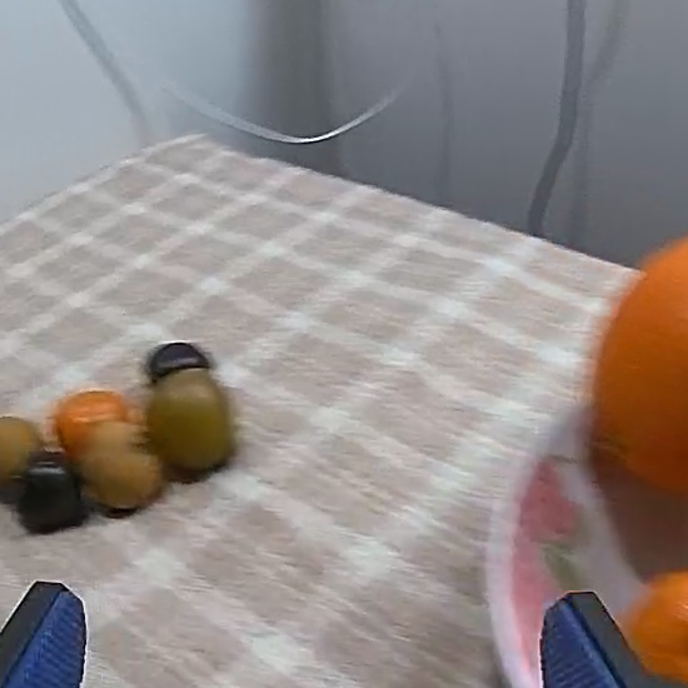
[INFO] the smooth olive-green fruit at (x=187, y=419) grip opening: 0.028 m
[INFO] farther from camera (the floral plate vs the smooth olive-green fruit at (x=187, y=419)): the smooth olive-green fruit
